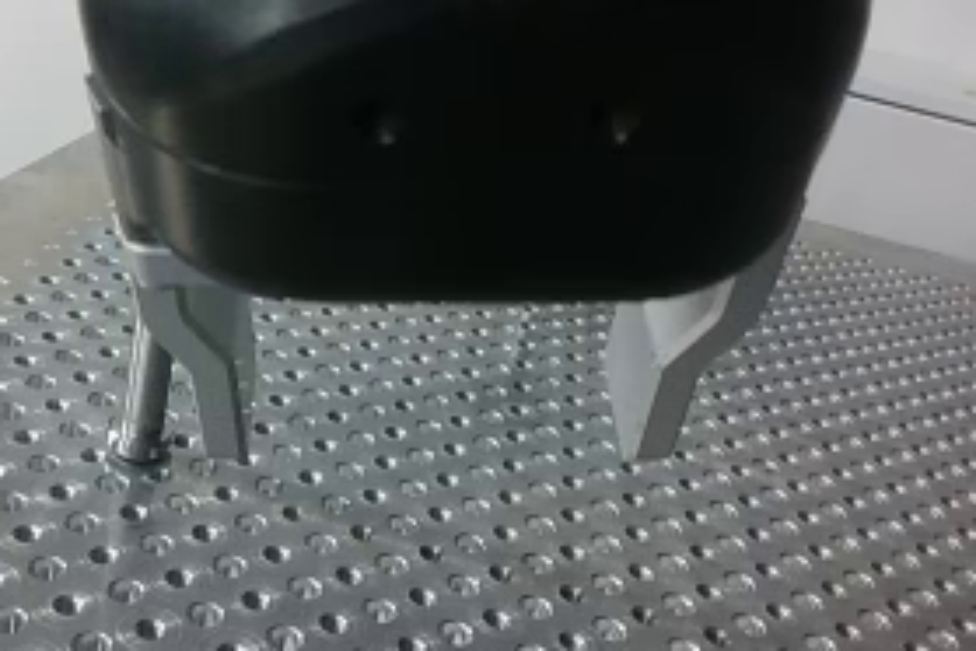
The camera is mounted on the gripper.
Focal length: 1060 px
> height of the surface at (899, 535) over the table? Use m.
0.00
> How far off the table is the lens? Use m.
0.17
